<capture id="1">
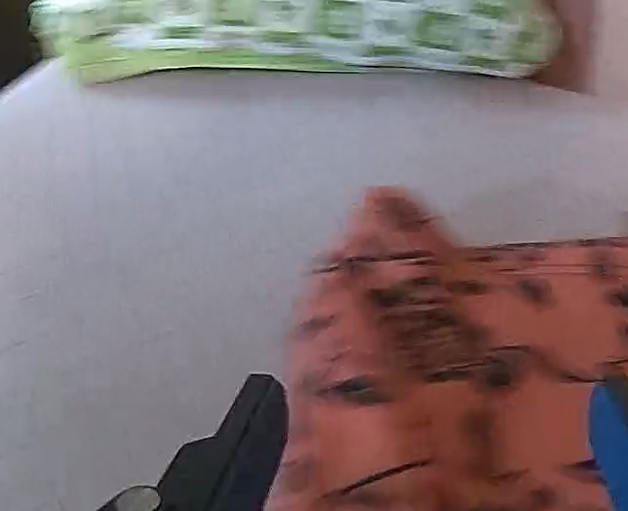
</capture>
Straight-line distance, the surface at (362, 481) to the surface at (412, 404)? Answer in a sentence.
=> They're about 4.3 cm apart.
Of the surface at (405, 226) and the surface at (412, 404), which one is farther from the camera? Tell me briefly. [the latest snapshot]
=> Probably the surface at (405, 226).
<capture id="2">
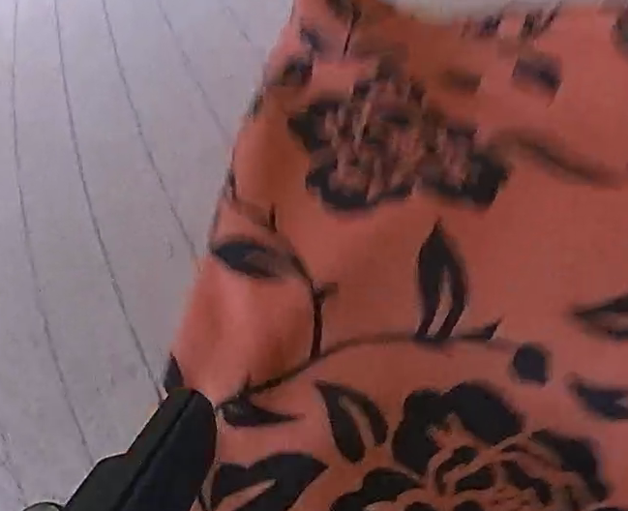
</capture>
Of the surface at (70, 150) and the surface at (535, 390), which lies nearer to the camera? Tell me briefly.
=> Going with the surface at (535, 390).
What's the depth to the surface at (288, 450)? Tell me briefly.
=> About 14.2 cm.
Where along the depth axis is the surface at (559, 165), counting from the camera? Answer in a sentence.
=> I'd estimate 18.0 cm.
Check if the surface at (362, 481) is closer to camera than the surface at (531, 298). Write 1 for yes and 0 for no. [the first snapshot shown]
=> 1
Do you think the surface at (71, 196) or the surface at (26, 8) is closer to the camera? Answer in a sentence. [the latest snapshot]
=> The surface at (71, 196) is closer to the camera.
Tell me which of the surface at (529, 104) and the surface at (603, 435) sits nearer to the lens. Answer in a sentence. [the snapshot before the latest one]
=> The nearer one is the surface at (603, 435).
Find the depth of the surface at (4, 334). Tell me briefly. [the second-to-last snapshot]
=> Approximately 31.2 cm.
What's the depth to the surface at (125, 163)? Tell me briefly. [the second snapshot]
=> Somewhere near 26.1 cm.
